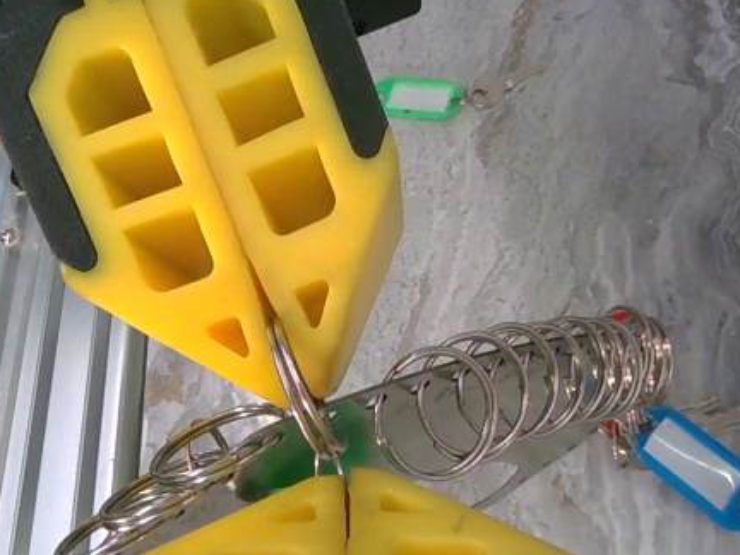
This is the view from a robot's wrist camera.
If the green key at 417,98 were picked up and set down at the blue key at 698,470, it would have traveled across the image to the right.
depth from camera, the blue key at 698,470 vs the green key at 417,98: closer
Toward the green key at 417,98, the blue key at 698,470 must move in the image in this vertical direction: up.
